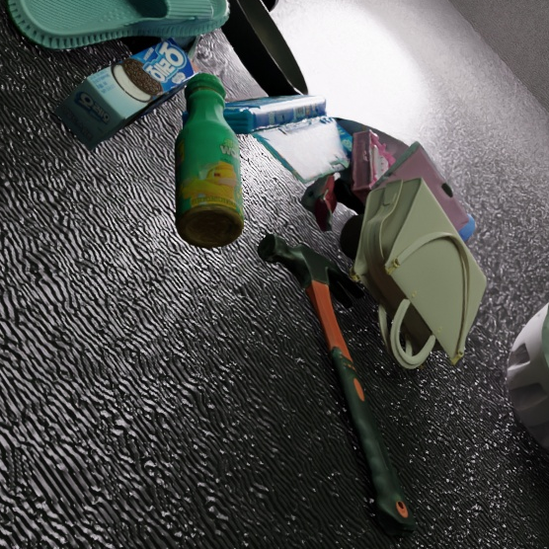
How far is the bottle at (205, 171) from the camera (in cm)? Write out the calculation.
Endpoints: (201, 72), (211, 248)
Real span ≈ 18.4 cm
Apparent span = sqrt((211 - 201)^2 + (248 - 72)^2) = 176 px
Focal length ≈ 910 px
Depth = focal length * real span / apparent span = 910 * 18.4 / 176 = 95.1 cm
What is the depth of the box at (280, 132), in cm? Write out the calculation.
Endpoints: (233, 132), (341, 133)
Real span ≈ 13.4 cm
Apparent span = sqrt((341 - 233)^2 + (133 - 132)^2) = 108 px
Depth = focal length * real span / apparent span = 910 * 13.4 / 108 = 112.9 cm
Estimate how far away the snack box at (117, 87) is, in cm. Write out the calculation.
Endpoints: (67, 127), (187, 51)
Real span ≈ 15.2 cm
Apparent span = sqrt((187 - 67)^2 + (127 - 51)^2) = 142 px
Depth = focal length * real span / apparent span = 910 * 15.2 / 142 = 97.4 cm
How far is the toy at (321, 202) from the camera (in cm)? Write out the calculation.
Endpoints: (326, 175), (325, 231)
Real span ≈ 7.0 cm
Apparent span = sqrt((326 - 325)^2 + (231 - 175)^2) = 56 px
Depth = focal length * real span / apparent span = 910 * 7.0 / 56 = 113.8 cm
